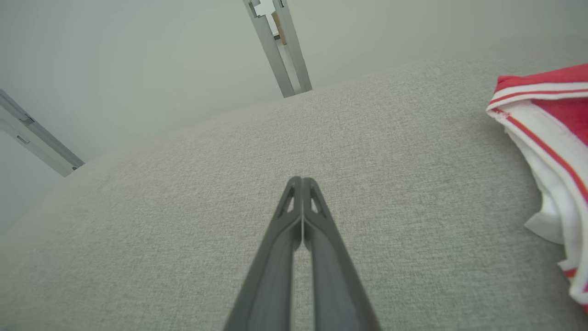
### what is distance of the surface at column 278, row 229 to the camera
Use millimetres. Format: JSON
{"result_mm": 74}

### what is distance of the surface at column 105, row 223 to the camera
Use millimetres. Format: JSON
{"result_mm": 281}

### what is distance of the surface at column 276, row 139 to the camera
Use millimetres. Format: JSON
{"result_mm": 284}

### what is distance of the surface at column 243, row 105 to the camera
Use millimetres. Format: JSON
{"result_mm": 723}

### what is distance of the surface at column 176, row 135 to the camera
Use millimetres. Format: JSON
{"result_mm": 435}

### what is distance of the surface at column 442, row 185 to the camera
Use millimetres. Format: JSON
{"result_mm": 167}

